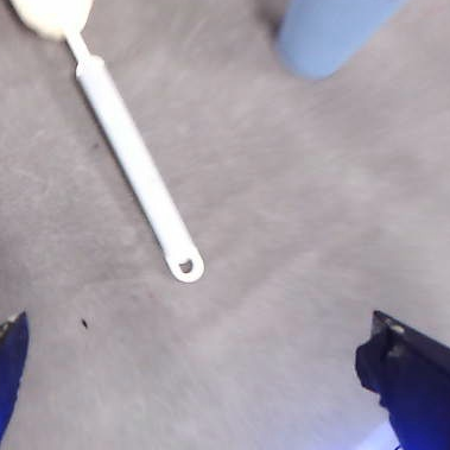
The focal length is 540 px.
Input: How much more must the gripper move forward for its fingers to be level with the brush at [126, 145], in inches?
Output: 9.7 inches
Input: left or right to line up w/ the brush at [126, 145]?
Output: left
